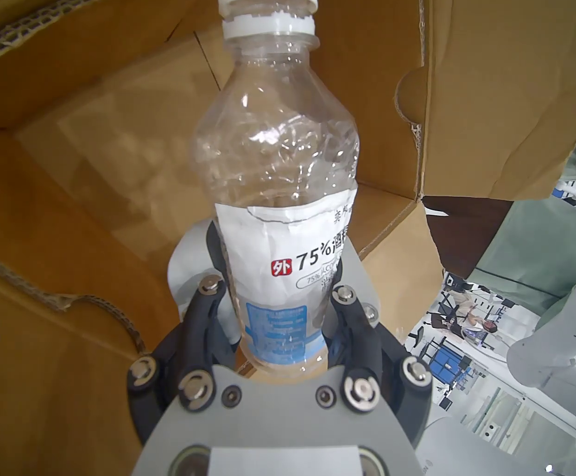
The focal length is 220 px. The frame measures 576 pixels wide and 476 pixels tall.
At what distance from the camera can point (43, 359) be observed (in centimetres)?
8.1

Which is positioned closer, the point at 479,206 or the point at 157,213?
the point at 157,213

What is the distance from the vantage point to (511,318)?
398.6cm

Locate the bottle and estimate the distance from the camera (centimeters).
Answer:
(279, 170), 6.7 centimeters

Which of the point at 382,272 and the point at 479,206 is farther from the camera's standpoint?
the point at 479,206

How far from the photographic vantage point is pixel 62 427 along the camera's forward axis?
70 millimetres

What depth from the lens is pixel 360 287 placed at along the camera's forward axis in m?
0.098

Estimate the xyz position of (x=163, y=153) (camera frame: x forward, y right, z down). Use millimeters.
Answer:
(220, -127, -87)

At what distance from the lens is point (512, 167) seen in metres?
0.183

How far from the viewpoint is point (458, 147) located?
0.646ft

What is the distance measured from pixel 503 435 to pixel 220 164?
256.06 inches

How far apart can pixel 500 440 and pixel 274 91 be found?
652.7 centimetres

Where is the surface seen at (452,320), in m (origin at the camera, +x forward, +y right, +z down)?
(4.338, 3.297, 1.649)

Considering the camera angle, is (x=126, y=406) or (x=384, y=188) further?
(x=384, y=188)

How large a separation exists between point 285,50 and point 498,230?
2.806ft

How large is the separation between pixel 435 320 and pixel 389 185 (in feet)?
17.320

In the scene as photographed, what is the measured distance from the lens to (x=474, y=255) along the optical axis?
0.688 metres

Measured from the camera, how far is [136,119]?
0.196m
